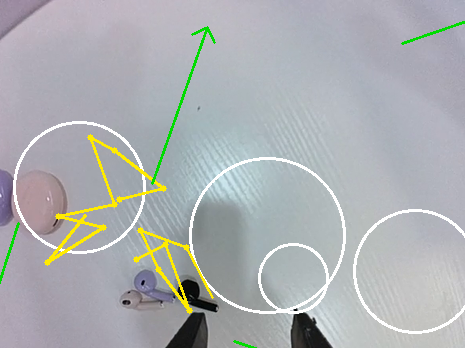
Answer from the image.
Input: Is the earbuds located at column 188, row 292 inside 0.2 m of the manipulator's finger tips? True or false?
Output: True
